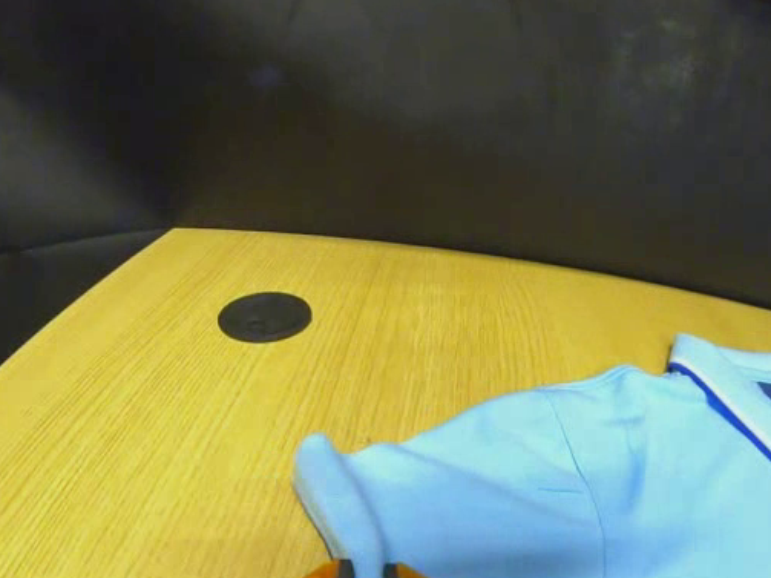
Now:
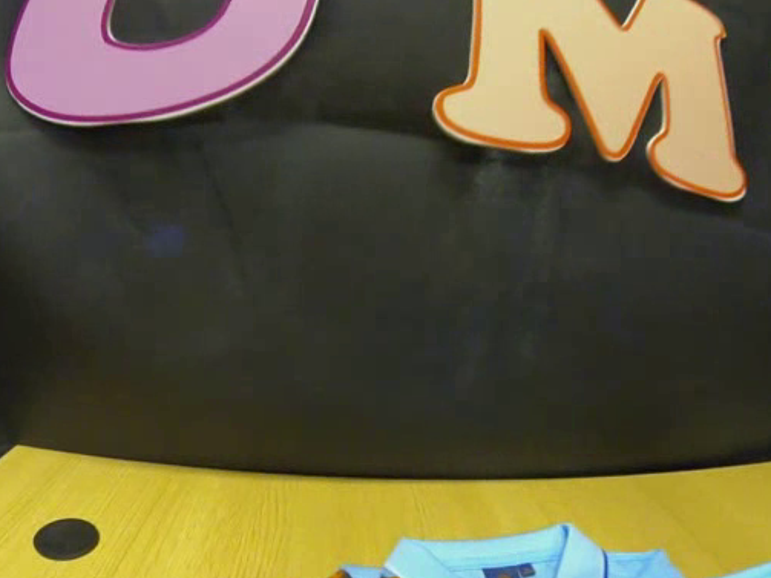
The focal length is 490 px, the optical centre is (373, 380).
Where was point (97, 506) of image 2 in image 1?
[298, 280]
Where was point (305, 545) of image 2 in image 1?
[572, 333]
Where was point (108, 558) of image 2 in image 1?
[329, 337]
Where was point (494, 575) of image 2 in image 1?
[770, 391]
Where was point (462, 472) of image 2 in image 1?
[699, 294]
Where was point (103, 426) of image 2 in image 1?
[308, 197]
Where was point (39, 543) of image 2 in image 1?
[226, 323]
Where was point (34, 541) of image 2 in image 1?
[219, 321]
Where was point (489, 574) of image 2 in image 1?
[765, 388]
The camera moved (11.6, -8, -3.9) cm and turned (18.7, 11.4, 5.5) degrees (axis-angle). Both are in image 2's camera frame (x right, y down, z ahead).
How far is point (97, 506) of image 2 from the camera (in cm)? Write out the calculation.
In image 1: (298, 280)
Lens distortion: too large to triangulate
Depth ≈ 35.1 cm
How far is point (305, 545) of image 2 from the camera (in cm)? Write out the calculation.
In image 1: (572, 333)
Lens distortion: too large to triangulate
Depth ≈ 34.4 cm
